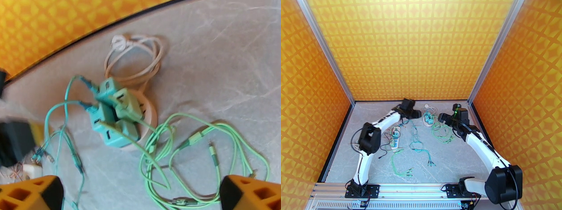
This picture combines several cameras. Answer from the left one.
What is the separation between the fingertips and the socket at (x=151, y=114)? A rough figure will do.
About 21 centimetres.
